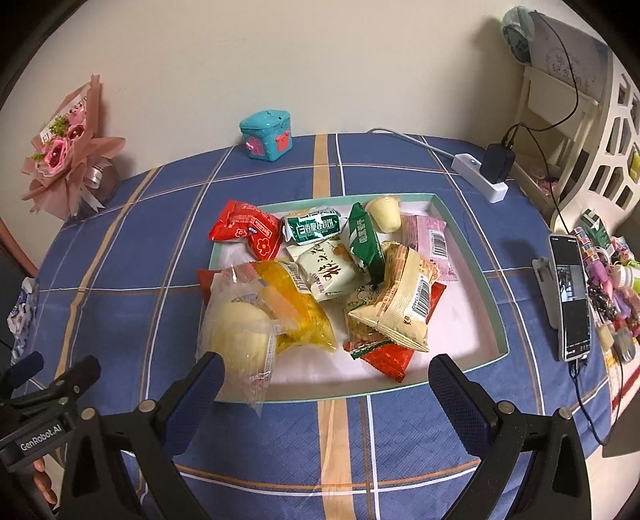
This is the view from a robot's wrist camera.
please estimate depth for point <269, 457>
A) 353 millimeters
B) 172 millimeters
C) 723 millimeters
B
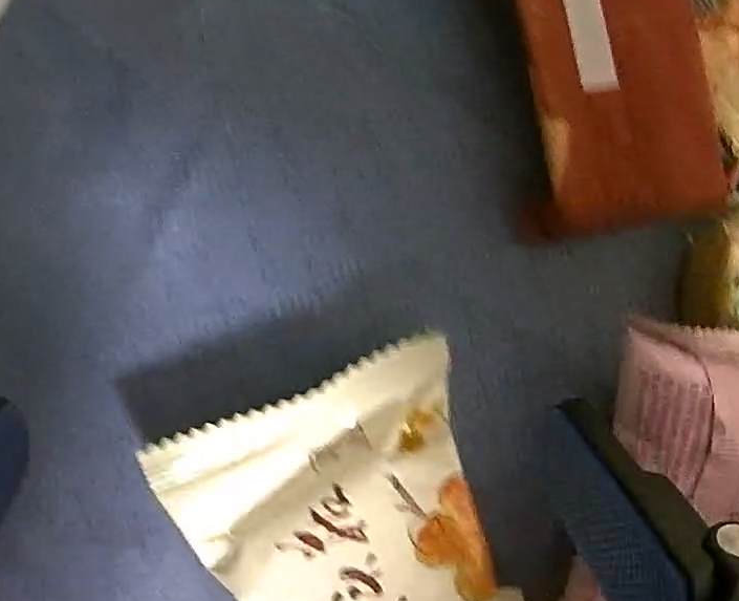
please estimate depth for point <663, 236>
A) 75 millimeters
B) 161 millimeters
B
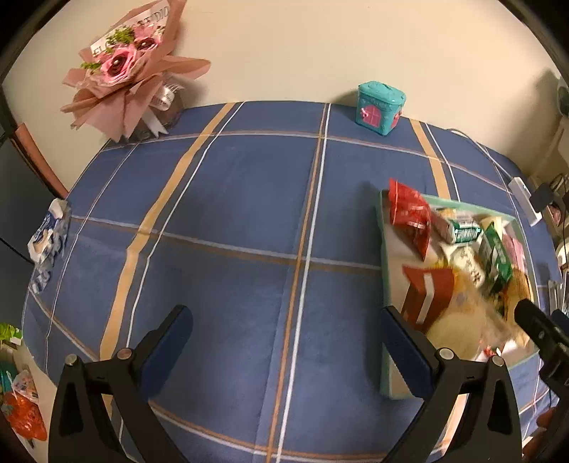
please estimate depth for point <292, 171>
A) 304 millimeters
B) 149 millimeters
A
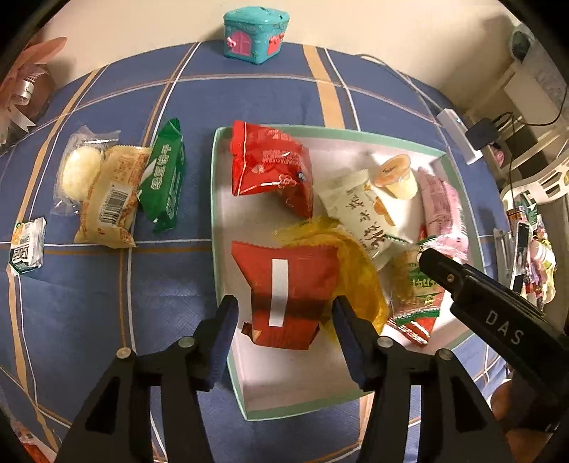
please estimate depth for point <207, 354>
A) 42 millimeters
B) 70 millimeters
B
